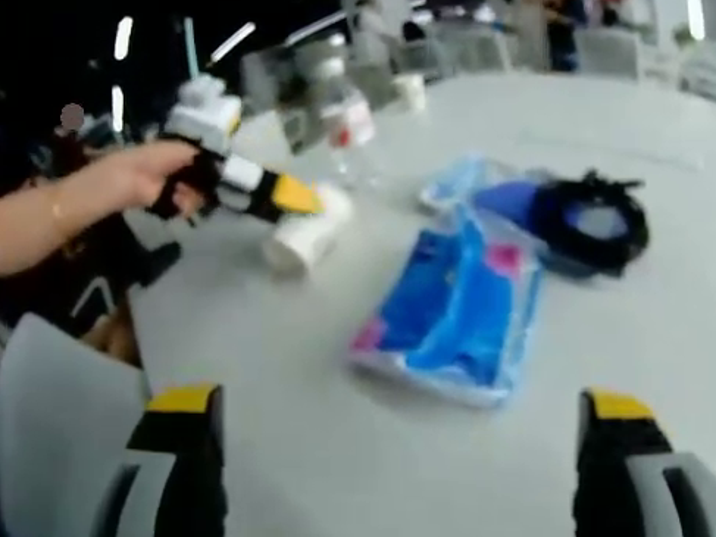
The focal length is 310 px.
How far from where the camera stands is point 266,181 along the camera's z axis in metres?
0.263

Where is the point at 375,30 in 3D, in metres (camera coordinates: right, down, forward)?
(0.108, -2.550, 2.647)

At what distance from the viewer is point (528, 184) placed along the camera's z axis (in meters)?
0.273

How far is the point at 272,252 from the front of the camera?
11.15 inches

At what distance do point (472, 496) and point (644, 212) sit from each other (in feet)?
0.782

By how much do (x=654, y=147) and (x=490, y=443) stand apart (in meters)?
0.456

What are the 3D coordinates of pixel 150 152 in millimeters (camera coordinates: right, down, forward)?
(-189, -99, 221)

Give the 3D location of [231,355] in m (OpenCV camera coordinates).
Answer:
(-0.115, 0.078, 0.258)

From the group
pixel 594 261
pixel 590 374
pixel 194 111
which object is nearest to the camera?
pixel 590 374

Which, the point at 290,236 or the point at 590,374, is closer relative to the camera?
the point at 590,374

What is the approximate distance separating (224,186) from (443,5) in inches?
178.54

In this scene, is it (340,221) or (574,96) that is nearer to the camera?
(340,221)

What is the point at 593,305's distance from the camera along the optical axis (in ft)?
0.556

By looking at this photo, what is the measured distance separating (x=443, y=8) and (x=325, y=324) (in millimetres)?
4587

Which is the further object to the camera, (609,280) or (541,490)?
(609,280)

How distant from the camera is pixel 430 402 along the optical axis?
0.171m

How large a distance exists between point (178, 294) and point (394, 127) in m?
0.510

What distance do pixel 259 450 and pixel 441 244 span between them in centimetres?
20.7

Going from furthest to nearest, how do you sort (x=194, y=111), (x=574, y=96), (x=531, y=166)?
(x=574, y=96)
(x=531, y=166)
(x=194, y=111)

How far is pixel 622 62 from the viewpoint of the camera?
3.405 ft

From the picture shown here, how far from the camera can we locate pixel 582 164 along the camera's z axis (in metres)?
0.294

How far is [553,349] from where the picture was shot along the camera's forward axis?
0.162 meters

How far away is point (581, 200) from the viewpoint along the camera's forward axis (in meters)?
0.221
